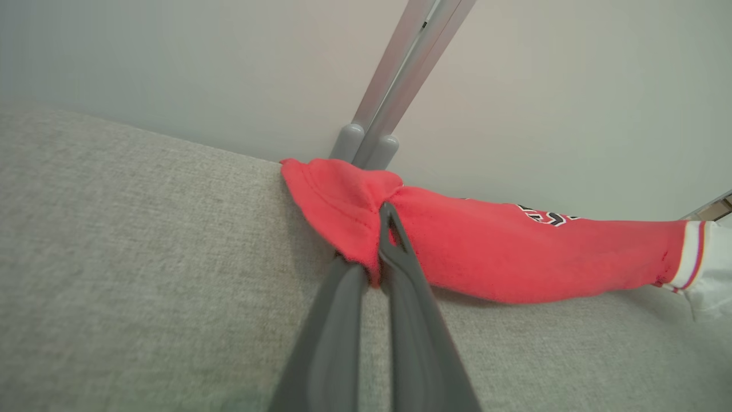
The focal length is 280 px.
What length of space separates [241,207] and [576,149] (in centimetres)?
57.4

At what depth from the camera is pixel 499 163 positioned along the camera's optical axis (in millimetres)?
516

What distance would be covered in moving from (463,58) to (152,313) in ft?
1.35

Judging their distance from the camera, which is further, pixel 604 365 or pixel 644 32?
pixel 644 32

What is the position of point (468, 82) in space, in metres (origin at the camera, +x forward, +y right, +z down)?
(0.398, 0.149, -0.165)

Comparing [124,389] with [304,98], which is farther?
[304,98]

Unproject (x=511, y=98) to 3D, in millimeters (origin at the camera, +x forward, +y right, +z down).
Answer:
(420, 223, -150)

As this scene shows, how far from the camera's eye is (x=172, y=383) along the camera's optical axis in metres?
0.08

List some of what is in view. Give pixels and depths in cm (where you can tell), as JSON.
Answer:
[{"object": "post", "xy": [394, 68], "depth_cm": 37.5}, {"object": "grey cloth table", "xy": [115, 229], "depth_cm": 9.9}, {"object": "garment", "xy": [514, 258]}]

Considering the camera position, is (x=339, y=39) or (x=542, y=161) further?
(x=542, y=161)

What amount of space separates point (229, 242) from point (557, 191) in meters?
0.65

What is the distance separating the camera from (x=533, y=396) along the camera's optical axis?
12.3cm

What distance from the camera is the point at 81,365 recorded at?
0.07 metres

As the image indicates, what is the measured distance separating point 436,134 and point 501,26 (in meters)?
0.17

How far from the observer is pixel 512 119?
0.45 meters

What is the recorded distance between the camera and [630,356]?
0.573 feet

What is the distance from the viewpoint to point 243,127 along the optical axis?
15.41 inches

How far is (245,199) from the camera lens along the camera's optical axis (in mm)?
135
